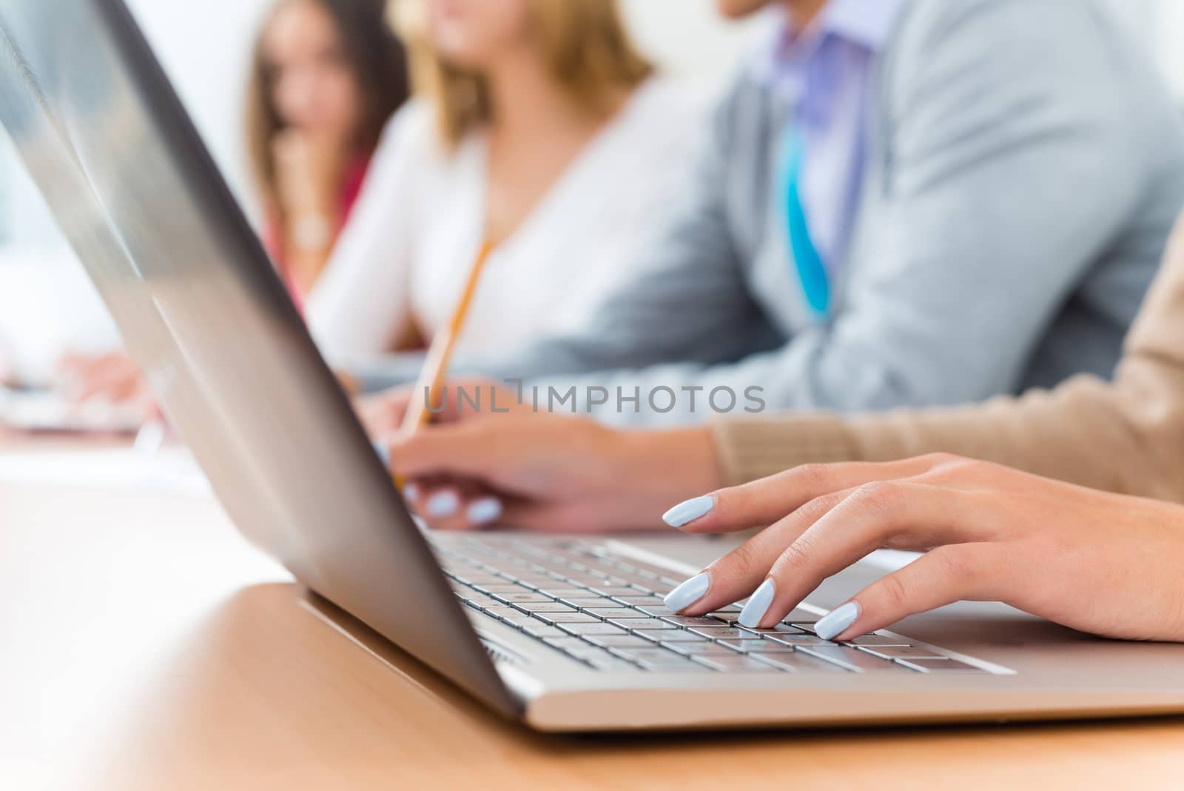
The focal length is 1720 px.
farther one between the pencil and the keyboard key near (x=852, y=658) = pencil
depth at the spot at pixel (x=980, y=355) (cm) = 71.4
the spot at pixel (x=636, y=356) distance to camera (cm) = 97.9
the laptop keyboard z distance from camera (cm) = 39.5
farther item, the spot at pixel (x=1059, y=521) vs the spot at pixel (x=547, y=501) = spot at pixel (x=547, y=501)
